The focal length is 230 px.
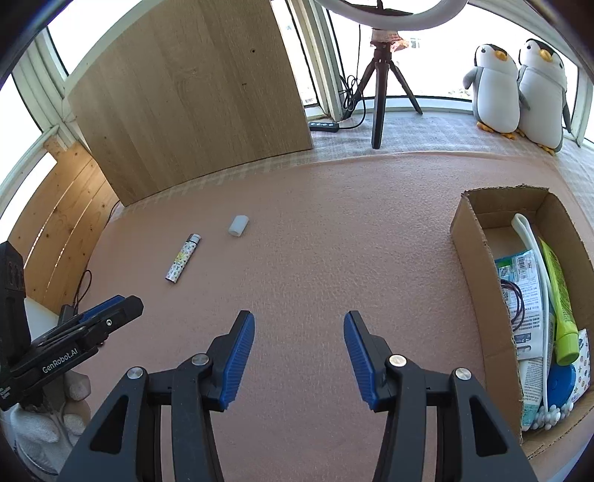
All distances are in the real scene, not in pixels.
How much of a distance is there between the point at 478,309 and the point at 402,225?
5.18 inches

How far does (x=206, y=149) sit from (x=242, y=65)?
0.602 ft

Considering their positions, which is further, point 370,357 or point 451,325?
point 451,325

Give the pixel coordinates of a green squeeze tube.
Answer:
(559, 296)

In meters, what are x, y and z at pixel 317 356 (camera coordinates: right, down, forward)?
(0.018, 0.093, 0.202)

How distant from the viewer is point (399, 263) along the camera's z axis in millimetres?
227

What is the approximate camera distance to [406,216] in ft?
0.837

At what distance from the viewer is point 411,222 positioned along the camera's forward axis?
0.249 meters

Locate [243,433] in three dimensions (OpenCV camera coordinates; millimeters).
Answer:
(-54, 175, 174)

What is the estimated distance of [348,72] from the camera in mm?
344

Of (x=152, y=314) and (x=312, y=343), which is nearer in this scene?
(x=312, y=343)

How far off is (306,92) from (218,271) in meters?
0.431

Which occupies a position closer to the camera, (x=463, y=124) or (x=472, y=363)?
(x=472, y=363)

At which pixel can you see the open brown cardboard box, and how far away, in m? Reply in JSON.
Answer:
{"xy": [479, 237], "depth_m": 0.153}

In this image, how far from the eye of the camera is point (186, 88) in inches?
11.57

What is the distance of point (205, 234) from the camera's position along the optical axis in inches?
13.17

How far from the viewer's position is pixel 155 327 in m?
0.268

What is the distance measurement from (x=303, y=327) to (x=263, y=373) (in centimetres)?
6.3

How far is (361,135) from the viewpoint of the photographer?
0.372 metres

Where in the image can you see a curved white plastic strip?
(542,272)
